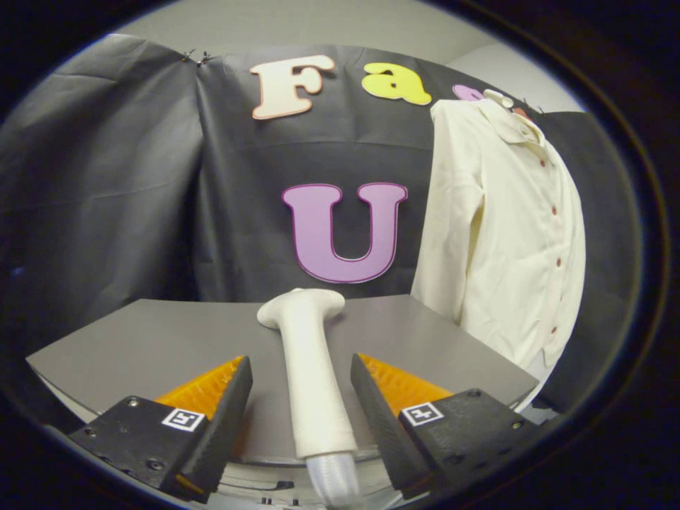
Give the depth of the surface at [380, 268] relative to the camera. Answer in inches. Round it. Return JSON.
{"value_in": 25}

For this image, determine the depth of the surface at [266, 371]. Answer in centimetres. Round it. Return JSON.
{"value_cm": 17}

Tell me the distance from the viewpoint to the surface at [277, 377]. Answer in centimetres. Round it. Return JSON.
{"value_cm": 16}

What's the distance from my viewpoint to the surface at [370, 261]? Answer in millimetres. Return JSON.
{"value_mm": 622}

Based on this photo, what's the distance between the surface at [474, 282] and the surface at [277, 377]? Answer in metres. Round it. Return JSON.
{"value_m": 0.25}

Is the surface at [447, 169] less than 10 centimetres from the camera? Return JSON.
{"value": false}

